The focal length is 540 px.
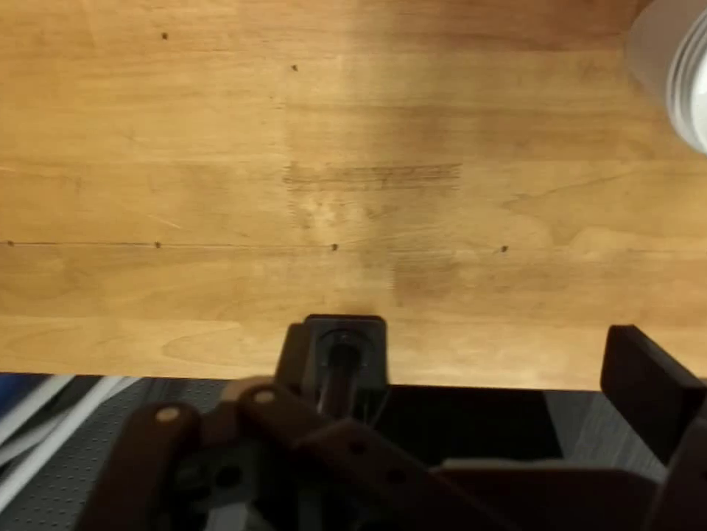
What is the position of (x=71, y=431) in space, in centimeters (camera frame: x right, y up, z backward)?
(-54.2, -32.0, -104.5)

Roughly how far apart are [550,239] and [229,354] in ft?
1.021

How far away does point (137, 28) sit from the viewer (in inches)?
14.95

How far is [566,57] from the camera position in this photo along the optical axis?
362 mm

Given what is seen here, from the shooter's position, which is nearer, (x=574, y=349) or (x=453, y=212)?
(x=453, y=212)

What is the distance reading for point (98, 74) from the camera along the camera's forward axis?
399mm

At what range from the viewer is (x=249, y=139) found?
41.3 centimetres

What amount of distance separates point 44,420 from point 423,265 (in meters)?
0.990

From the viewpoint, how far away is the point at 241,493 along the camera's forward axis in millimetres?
114

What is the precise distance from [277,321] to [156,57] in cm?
23.9

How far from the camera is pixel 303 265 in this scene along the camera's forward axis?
1.522 ft

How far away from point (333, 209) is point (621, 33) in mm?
233

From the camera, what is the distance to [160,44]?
384 millimetres

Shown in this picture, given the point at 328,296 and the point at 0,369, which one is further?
the point at 0,369

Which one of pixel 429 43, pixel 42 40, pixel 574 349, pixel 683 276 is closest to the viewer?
pixel 429 43

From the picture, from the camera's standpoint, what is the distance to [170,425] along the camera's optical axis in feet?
0.340

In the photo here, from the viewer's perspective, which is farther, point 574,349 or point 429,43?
point 574,349

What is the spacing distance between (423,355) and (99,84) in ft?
1.141

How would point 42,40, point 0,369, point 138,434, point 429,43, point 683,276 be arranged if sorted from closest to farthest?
1. point 138,434
2. point 429,43
3. point 42,40
4. point 683,276
5. point 0,369

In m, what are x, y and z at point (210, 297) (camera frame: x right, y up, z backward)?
(-0.130, -0.029, -0.492)

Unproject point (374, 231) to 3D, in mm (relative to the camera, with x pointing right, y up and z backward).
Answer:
(17, 27, -442)

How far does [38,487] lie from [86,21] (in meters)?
1.033

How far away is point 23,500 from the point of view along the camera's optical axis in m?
1.068
